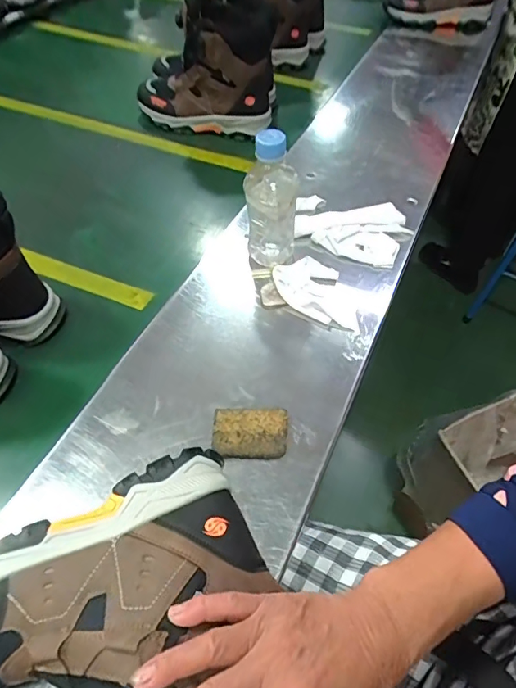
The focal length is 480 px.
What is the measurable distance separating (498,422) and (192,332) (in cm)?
74.0

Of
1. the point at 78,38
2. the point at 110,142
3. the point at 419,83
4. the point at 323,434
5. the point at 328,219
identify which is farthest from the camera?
the point at 78,38

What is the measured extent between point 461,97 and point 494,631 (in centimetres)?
106.7

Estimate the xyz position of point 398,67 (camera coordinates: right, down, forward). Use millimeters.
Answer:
(312, -614, 1071)

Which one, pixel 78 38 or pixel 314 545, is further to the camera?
pixel 78 38

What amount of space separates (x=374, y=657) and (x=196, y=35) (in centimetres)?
85.9

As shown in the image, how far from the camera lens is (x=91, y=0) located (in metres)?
1.474

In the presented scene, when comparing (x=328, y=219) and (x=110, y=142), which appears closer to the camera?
(x=328, y=219)

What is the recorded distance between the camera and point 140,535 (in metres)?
0.325

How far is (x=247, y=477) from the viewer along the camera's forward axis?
442 mm

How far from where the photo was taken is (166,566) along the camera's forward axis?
31.8cm

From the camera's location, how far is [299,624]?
0.926 feet

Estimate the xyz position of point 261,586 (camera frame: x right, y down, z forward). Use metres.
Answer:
(0.002, 0.165, 0.327)

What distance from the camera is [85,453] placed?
0.451m

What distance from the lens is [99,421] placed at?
0.474 meters

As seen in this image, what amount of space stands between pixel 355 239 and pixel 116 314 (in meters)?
0.322

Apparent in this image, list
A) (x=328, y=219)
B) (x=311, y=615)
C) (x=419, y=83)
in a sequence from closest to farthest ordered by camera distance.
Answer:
1. (x=311, y=615)
2. (x=328, y=219)
3. (x=419, y=83)

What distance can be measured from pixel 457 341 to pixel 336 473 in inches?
24.34

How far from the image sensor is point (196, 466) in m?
0.365

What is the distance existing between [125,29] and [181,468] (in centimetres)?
159.3

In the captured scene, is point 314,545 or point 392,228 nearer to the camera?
point 314,545

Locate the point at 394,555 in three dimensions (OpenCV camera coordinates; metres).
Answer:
(0.128, 0.198, 0.451)

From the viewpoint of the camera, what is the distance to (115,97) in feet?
4.187
